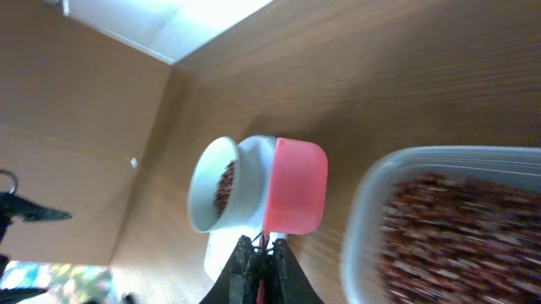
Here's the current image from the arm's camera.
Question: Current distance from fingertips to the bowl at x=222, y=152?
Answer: That's about 29.4 cm.

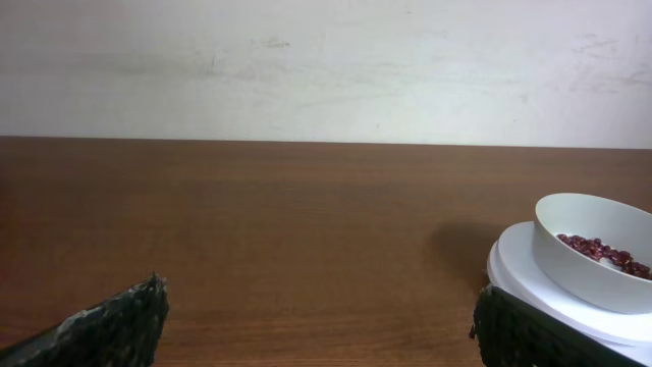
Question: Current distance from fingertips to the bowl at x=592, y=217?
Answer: That's about 34.9 cm.

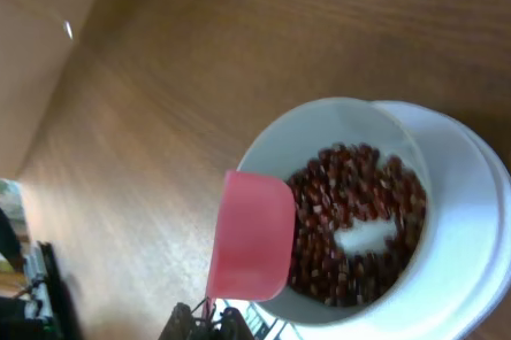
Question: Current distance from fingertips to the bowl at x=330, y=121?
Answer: That's about 15.5 cm.

